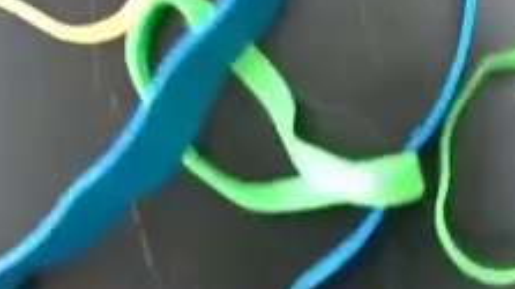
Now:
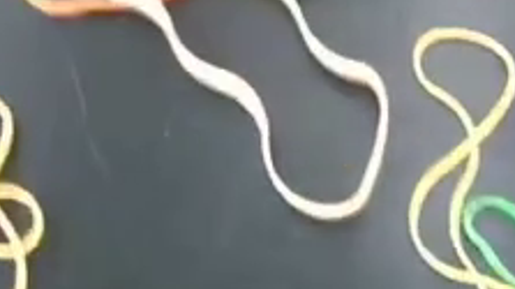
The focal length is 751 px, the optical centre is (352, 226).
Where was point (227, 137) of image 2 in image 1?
out of view
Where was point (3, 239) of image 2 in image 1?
out of view
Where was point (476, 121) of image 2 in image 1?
out of view
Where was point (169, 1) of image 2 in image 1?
out of view
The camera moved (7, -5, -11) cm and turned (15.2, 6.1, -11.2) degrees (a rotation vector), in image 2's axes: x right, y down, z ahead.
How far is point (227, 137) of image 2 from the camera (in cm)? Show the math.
Match in image 1: out of view, so can't triangulate
Depth: about 27.3 cm
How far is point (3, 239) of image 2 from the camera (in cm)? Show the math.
Match in image 1: out of view, so can't triangulate
Depth: about 26.9 cm
